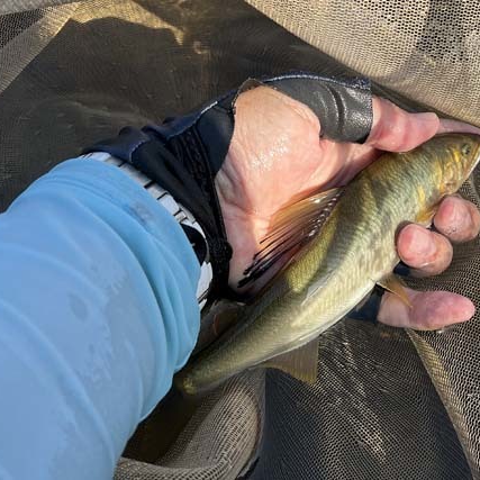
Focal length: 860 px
From where this photo was taken, how far away is the fish at (333,261)? Somewhere near 0.447 metres.
Which of these two is further from the camera: point (65,340), point (416,199)? The farther one is point (416,199).
Say the depth of the black fishing glove. 0.457 metres.
Roughly how far is the black fishing glove at (210,143) from the fish at (333,261) in the actual scene? Around 0.090 metres.
What distance is point (277,397) from the camera at? The depth is 0.507 metres.
